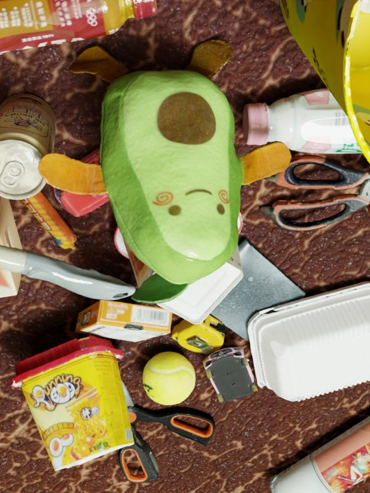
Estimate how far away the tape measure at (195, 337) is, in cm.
75.8
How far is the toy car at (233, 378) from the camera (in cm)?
79.3
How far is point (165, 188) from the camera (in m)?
0.498
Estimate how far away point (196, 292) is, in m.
0.585
